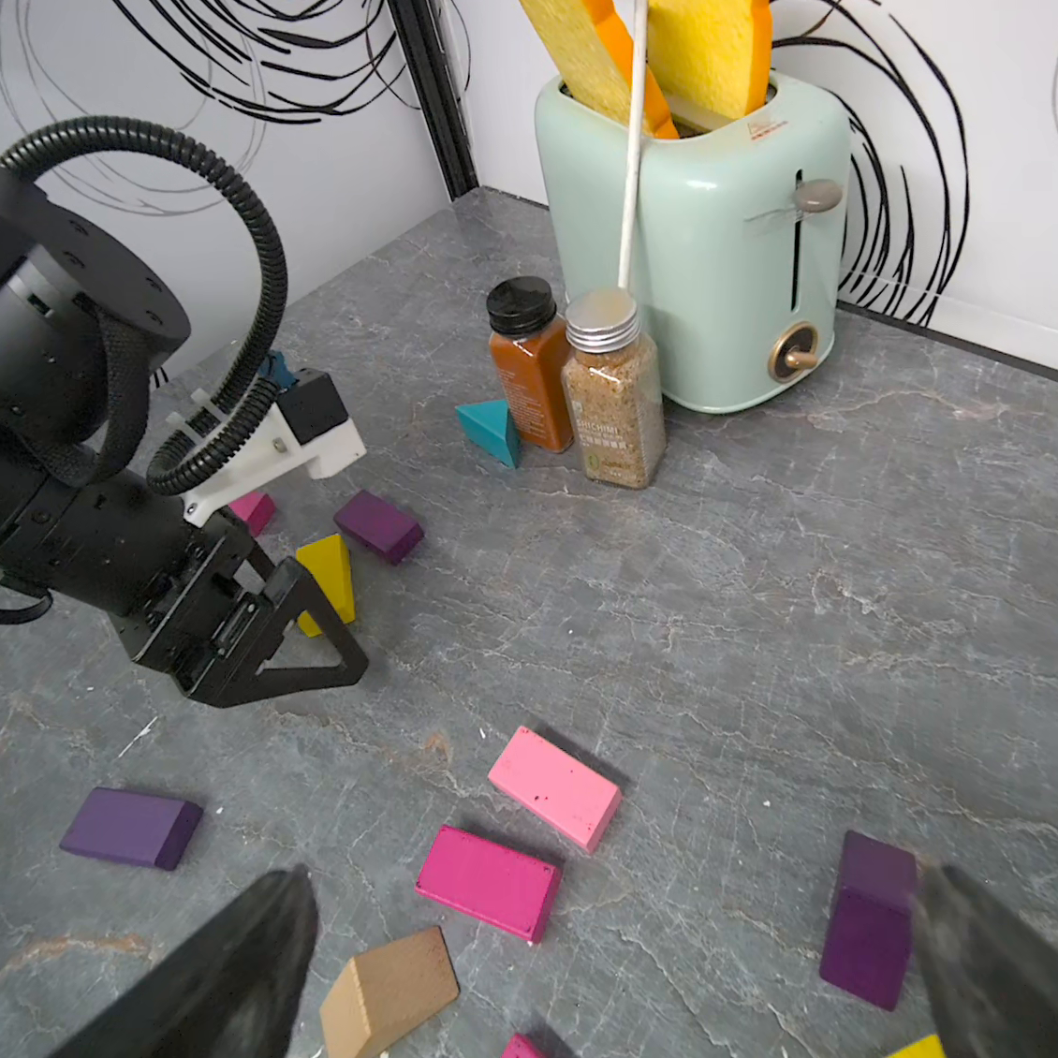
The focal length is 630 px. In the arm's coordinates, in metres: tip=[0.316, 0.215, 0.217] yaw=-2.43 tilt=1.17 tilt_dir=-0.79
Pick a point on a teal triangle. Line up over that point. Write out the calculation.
Teal triangle: at (491, 431)
Spot straight below the gripper: (695, 1033)
Gap right in the picture ≈ -0.117 m
Gap up in the picture ≈ 0.316 m
Picture right, in the arm's axes = (cos(yaw), sin(yaw)) = (cos(-2.43), sin(-2.43)) = (-0.757, -0.653)
Picture up, in the arm's axes = (-sin(yaw), cos(yaw)) = (0.653, -0.757)
Move = gap right × picture right + gap up × picture up = -0.117 × (-0.757, -0.653) + 0.316 × (0.653, -0.757) = (0.295, -0.163) m
New position = tip + move = (0.316, 0.215) + (0.295, -0.163) = (0.611, 0.052) m
Length of the move = √(0.295² + (-0.163)²) = 0.337 m
Lined up before moving (within 0.02 m)? 0.337 ≥ 0.02, so no
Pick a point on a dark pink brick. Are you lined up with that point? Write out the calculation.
Dark pink brick: at (486, 883)
Spot straight below the gripper: (695, 1033)
Gap right in the picture ≈ -0.088 m
Gap up in the picture ≈ 0.050 m
Picture right, in the arm's axes = (cos(yaw), sin(yaw)) = (cos(-2.43), sin(-2.43)) = (-0.757, -0.653)
Picture up, in the arm's axes = (-sin(yaw), cos(yaw)) = (0.653, -0.757)
Move = gap right × picture right + gap up × picture up = -0.088 × (-0.757, -0.653) + 0.050 × (0.653, -0.757) = (0.099, 0.020) m
New position = tip + move = (0.316, 0.215) + (0.099, 0.020) = (0.415, 0.235) m
Length of the move = √(0.099² + 0.020²) = 0.101 m
Lined up (within 0.02 m)? 0.101 ≥ 0.02, so no
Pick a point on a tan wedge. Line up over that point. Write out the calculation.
Tan wedge: at (388, 999)
Spot straight below the gripper: (695, 1033)
Gap right in the picture ≈ -0.122 m
Gap up in the picture ≈ 0.009 m
Picture right, in the arm's axes = (cos(yaw), sin(yaw)) = (cos(-2.43), sin(-2.43)) = (-0.757, -0.653)
Picture up, in the arm's axes = (-sin(yaw), cos(yaw)) = (0.653, -0.757)
Move = gap right × picture right + gap up × picture up = -0.122 × (-0.757, -0.653) + 0.009 × (0.653, -0.757) = (0.098, 0.073) m
New position = tip + move = (0.316, 0.215) + (0.098, 0.073) = (0.414, 0.288) m
Length of the move = √(0.098² + 0.073²) = 0.122 m
Lined up before moving (within 0.02 m)? 0.122 ≥ 0.02, so no
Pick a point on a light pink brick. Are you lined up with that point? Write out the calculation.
Light pink brick: at (555, 785)
Spot straight below the gripper: (695, 1033)
Gap right in the picture ≈ -0.059 m
Gap up in the picture ≈ 0.089 m
Picture right, in the arm's axes = (cos(yaw), sin(yaw)) = (cos(-2.43), sin(-2.43)) = (-0.757, -0.653)
Picture up, in the arm's axes = (-sin(yaw), cos(yaw)) = (0.653, -0.757)
Move = gap right × picture right + gap up × picture up = -0.059 × (-0.757, -0.653) + 0.089 × (0.653, -0.757) = (0.103, -0.029) m
New position = tip + move = (0.316, 0.215) + (0.103, -0.029) = (0.419, 0.186) m
Length of the move = √(0.103² + (-0.029)²) = 0.107 m
Lined up (within 0.02 m)? 0.107 ≥ 0.02, so no
